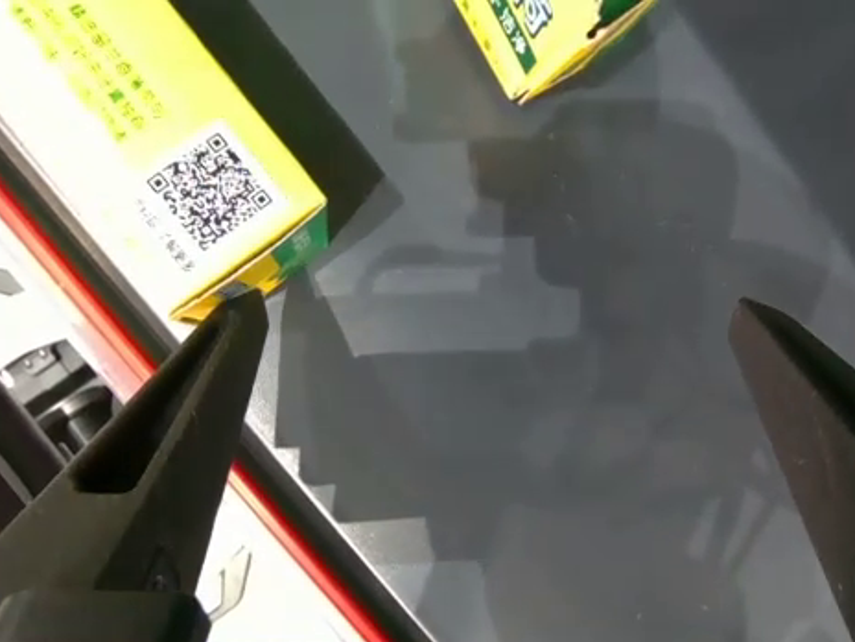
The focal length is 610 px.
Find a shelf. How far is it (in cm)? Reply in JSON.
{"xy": [610, 443], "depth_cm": 17.1}
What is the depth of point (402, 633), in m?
0.165
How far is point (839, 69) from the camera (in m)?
0.171
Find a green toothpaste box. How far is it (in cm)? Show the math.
Position in the image: (168, 148)
Endpoints: (48, 178), (207, 50)
Span in pixels = √((207 − 48)² + (178 − 50)²) = 204 px
Physical span ≈ 3.4 cm
Depth = focal length × physical span ÷ span in pixels = 610 × 3.4 ÷ 204 = 10.2 cm
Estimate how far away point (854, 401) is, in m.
0.091
